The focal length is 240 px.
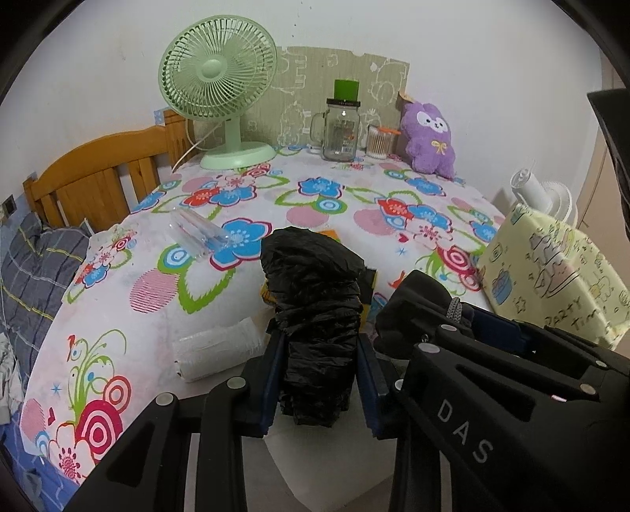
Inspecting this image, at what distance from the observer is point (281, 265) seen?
0.397ft

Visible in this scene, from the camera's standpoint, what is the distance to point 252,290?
0.665 feet

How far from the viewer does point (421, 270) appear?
23.6cm

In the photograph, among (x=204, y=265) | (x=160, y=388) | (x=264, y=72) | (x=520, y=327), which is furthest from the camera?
(x=264, y=72)

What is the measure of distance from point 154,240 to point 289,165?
302mm

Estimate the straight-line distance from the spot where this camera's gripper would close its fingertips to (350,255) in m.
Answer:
0.050

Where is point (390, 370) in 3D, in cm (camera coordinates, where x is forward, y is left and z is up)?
(8.5, -2.8, -3.6)

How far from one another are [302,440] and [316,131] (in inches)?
25.15

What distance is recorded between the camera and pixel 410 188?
40.4cm

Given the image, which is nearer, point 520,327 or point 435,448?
point 435,448

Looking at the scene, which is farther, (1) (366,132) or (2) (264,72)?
(1) (366,132)

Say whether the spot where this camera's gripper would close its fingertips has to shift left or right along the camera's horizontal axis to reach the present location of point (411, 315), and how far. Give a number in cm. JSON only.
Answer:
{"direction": "right", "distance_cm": 4.9}

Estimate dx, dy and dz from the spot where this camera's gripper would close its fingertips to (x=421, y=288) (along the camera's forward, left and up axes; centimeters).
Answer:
(0.3, -6.1, 2.7)

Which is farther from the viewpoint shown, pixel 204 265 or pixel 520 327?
pixel 204 265

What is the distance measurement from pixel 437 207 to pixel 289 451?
15.16 inches

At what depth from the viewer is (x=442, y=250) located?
0.869ft

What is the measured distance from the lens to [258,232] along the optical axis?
0.266 m

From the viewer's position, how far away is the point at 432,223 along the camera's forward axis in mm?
311

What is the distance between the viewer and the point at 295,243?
0.122 m

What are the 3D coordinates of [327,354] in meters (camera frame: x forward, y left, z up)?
(0.105, -0.004, -0.036)

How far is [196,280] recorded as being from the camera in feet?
0.679

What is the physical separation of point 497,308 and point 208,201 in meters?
0.389

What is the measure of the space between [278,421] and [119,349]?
14.3 centimetres

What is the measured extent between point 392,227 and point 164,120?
64.2 cm

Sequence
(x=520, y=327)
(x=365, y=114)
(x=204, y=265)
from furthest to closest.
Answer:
(x=365, y=114), (x=204, y=265), (x=520, y=327)

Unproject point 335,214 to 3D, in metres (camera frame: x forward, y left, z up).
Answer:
(0.303, -0.022, 0.077)

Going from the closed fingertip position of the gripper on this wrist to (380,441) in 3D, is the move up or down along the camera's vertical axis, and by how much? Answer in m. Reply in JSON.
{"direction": "down", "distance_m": 0.066}
